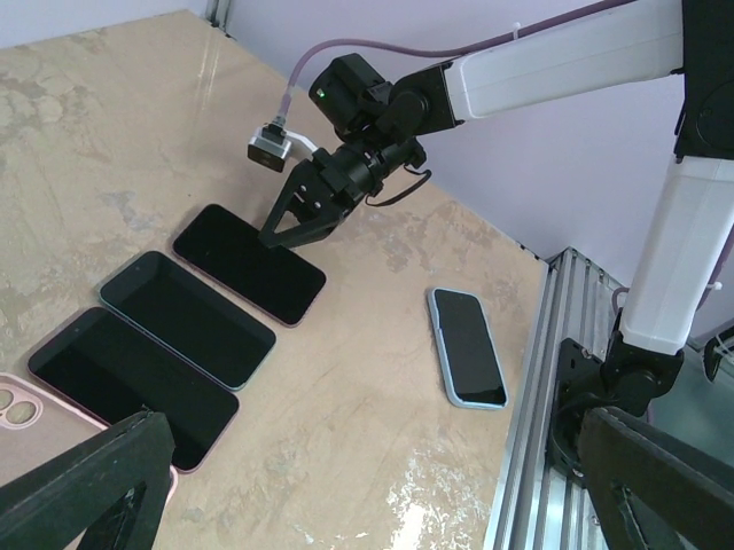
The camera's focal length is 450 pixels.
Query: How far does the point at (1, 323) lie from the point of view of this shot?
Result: The camera is 33.5 cm from the point at (1, 323).
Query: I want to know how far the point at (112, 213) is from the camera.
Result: Somewhere near 43.1 cm.
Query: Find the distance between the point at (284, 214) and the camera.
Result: Approximately 46.2 cm.
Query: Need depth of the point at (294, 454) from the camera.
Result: Roughly 37.2 cm from the viewpoint.
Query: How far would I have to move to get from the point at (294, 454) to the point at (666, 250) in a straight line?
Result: That's roughly 36.5 cm.
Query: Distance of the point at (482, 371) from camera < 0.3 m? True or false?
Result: False.
